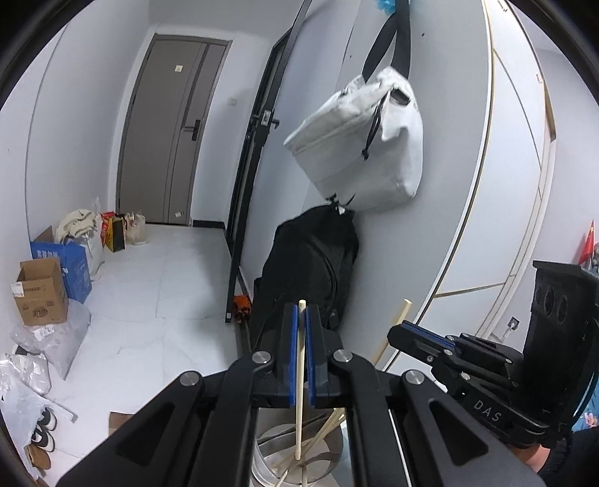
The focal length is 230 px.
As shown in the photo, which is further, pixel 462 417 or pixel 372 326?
pixel 372 326

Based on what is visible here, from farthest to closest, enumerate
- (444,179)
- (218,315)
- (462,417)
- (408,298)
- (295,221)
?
(218,315)
(295,221)
(408,298)
(444,179)
(462,417)

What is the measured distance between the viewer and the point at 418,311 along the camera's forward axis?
0.361 m

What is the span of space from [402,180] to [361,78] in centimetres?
27.1

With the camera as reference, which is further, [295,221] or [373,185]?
[295,221]

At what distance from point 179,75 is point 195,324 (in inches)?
86.81

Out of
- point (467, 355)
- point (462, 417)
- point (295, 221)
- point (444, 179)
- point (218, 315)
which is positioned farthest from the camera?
point (218, 315)

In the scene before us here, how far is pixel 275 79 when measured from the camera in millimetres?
689

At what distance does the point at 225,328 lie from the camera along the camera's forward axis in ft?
3.535

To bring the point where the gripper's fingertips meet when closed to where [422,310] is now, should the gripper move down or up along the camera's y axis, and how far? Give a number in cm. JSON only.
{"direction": "down", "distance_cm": 6.4}

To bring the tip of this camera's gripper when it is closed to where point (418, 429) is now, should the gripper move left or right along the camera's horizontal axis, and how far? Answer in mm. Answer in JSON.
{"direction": "right", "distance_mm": 32}

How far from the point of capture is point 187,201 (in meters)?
2.108

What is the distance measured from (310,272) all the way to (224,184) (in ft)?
6.681

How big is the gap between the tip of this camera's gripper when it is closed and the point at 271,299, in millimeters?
435

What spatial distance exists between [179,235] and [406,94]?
210.6 cm

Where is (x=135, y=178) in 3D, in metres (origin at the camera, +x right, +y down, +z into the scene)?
(-1.621, -0.763, 1.768)

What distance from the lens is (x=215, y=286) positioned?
4.584 feet

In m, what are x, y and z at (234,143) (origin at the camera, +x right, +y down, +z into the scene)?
(-0.630, -1.094, 2.007)

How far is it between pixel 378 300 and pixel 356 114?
1.149ft

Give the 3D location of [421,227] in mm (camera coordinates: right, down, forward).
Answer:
(215, -49, 362)

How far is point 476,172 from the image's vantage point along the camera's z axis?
0.268 metres

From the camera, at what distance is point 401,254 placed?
40.3cm

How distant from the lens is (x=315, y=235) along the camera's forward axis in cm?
46.6

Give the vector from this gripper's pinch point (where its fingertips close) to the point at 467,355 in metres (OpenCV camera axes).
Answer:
(0.139, 0.048, 0.010)

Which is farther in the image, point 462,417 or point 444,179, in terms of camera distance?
point 444,179

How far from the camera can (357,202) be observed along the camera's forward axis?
0.396 meters

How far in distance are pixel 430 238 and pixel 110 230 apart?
1.868m
